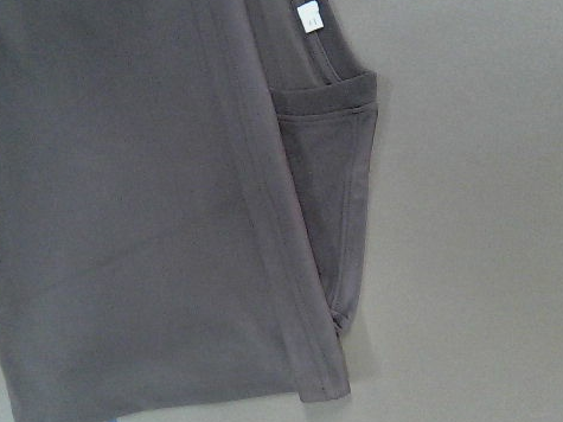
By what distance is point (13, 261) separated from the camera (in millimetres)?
457

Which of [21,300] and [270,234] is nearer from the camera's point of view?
[270,234]

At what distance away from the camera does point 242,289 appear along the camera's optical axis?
374 millimetres

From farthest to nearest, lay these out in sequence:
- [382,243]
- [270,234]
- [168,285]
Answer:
[168,285] → [270,234] → [382,243]

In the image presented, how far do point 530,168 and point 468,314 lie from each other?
3.56 inches

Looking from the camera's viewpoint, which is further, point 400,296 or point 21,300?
point 21,300

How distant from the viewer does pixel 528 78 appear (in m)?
0.311

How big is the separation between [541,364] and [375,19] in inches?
8.94

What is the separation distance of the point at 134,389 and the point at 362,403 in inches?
6.95

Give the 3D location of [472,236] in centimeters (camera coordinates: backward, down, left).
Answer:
(-31.9, 1.5, -11.2)

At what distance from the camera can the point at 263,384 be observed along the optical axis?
367 millimetres

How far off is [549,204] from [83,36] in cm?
35.9

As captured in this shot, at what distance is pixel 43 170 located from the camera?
0.447 m

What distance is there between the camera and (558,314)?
0.300 m

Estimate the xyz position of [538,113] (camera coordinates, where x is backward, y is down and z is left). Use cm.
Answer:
(-30.8, -5.5, -14.4)

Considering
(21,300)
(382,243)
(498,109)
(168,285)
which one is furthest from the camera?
(21,300)

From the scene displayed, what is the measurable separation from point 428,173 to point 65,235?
0.925 ft

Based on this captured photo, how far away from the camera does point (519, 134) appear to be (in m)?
0.311

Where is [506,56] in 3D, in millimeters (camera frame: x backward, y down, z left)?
(-315, -89, -129)

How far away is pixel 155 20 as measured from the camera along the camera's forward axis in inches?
16.11

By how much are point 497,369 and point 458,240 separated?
0.253ft

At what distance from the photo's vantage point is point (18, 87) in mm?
462

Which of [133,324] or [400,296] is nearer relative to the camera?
[400,296]
